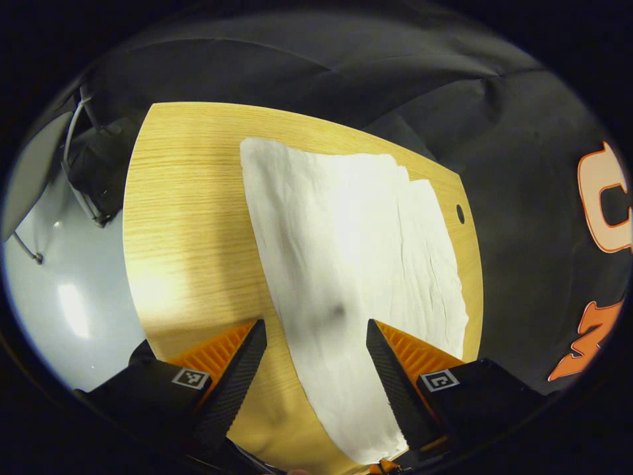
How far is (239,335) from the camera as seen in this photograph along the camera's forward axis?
0.12 m

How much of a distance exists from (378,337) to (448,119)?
661mm

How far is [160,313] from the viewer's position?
0.380 feet

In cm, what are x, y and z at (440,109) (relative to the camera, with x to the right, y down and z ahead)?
(36.1, -43.2, 42.9)

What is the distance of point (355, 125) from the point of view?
1.932 feet

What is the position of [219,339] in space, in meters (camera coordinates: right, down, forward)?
(-0.060, 0.071, 0.107)

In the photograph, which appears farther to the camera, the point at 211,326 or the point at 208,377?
the point at 211,326

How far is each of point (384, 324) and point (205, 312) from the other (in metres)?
0.14

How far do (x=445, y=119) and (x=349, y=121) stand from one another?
30.4cm

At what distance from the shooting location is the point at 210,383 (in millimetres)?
61

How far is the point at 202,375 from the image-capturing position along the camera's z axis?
6.3 centimetres

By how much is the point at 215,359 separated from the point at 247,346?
0.079 ft

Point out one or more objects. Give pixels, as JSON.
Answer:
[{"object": "pale glossy floor", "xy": [74, 310]}, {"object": "light wood-grain counter", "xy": [186, 218]}]

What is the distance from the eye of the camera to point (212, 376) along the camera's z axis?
0.223 ft

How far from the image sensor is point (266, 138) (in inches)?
7.64

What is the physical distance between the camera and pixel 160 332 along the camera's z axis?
11.1cm

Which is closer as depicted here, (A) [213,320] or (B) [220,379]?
(B) [220,379]
